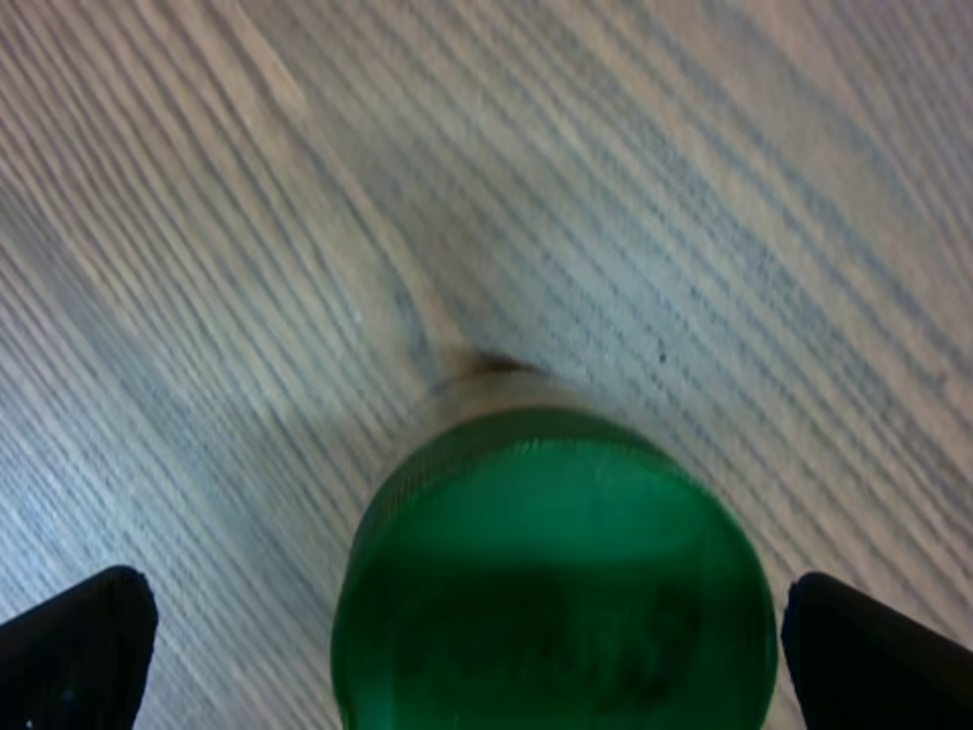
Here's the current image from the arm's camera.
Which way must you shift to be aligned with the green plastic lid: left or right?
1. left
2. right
2
